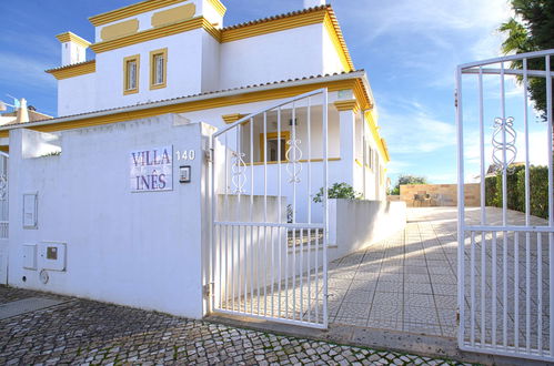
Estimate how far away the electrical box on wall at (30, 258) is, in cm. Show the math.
Opposite edges: (29, 244), (29, 269)
Physical size ≈ 39.0 cm
Size in the image = 269 − 244 = 25 px
Focal length ≈ 340 px
Distance from the camera = focal length × physical size / size in the image = 340 × 39.0 / 25 = 530.4 cm
